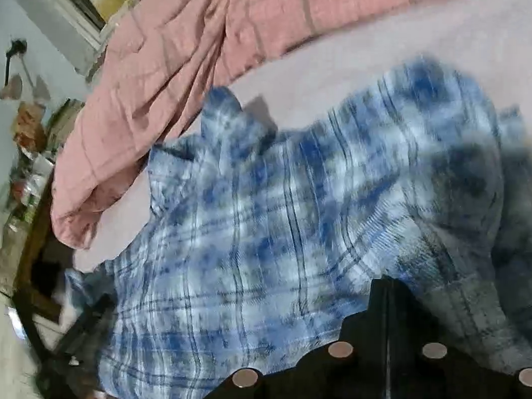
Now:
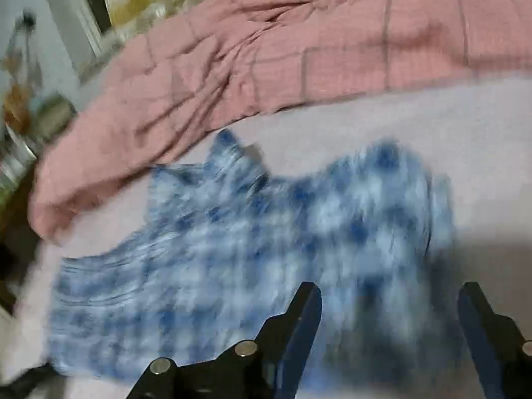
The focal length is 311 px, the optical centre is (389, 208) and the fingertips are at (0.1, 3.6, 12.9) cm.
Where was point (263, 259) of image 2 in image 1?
[273, 248]
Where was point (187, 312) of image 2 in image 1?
[195, 332]
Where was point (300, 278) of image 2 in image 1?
[320, 272]
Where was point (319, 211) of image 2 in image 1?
[339, 170]
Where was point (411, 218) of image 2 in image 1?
[476, 169]
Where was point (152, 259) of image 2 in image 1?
[151, 263]
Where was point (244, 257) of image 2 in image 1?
[248, 247]
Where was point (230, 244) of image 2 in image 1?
[229, 232]
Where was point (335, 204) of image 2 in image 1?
[361, 156]
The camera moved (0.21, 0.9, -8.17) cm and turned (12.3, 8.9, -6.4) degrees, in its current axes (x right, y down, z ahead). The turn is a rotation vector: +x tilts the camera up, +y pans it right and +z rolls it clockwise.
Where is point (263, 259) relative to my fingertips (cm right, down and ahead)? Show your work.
Same point in image 1: (273, 248)
Lens distortion: small
Without the rotation = (273, 248) rotated by (-12.3, -8.9, 6.4) degrees = (198, 307)
Parallax in x = 198 - 263 = -65 px
Pixels from centre = 198 - 389 = -191 px
Depth = (focal length * move right - pixels from centre * move ahead) / parallax = (311 * 0.21 - (-191) * (-8.17)) / (-65) = (65.31 - 1560.47) / (-65) = -1495.16 / (-65) = 23.0 cm
Right of the camera: about -9.9 cm
Down from the camera: about 4.0 cm
Offset = (right, down, depth) - fingertips = (-9.9, 4.0, 23.0) - (0.1, 3.6, 12.9) = (-10.0, 0.4, 10.1) cm
Between the fingers? no
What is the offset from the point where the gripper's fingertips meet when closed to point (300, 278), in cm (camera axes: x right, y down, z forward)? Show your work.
Same point in image 1: (320, 272)
Lens distortion: small
Without the rotation = (320, 272) rotated by (-12.3, -8.9, 6.4) degrees = (248, 339)
Parallax in y = 339 - 278 = 61 px
Pixels from centre = 339 - 208 = 131 px
Depth = (focal length * move down - pixels from centre * move ahead) / parallax = (311 * 0.9 - 131 * (-8.17)) / 61 = (279.9 - (-1070.27)) / 61 = 1350.17 / 61 = 22.1 cm
Right of the camera: about -6.6 cm
Down from the camera: about 5.2 cm
Offset = (right, down, depth) - fingertips = (-6.6, 5.2, 22.1) - (0.1, 3.6, 12.9) = (-6.7, 1.6, 9.2) cm
Between the fingers? no
